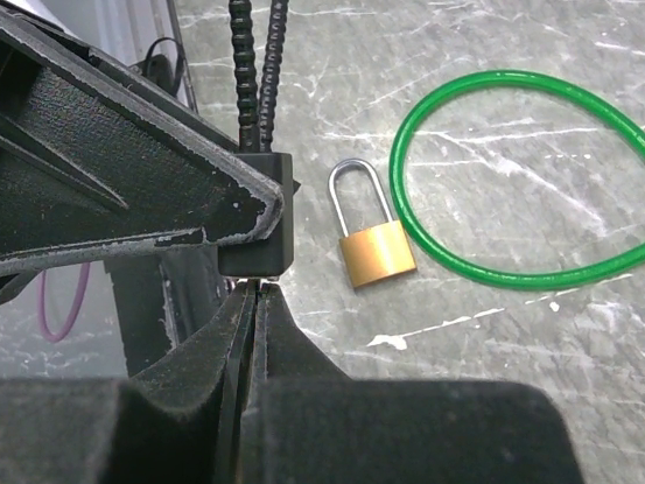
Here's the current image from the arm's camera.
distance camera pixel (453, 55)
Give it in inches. approx. 18.6 inches
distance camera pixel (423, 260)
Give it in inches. approx. 17.6 inches
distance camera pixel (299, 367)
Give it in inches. approx. 3.3 inches
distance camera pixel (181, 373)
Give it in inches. approx. 3.1 inches
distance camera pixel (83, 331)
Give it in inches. approx. 19.5 inches
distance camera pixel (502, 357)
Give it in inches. approx. 16.6 inches
